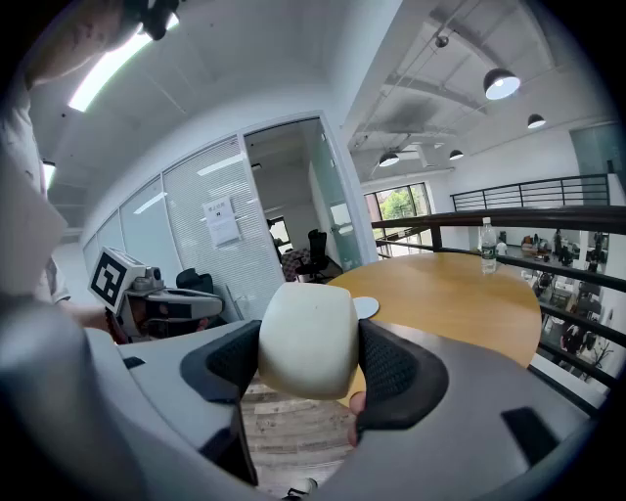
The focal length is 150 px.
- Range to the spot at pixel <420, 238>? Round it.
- 531 centimetres or so.
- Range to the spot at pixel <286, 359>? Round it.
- 7 centimetres or so.
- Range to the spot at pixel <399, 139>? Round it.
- 378 centimetres or so.
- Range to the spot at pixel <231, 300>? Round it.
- 144 centimetres or so.
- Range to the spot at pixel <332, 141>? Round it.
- 141 centimetres or so.
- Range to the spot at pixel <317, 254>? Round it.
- 282 centimetres or so.
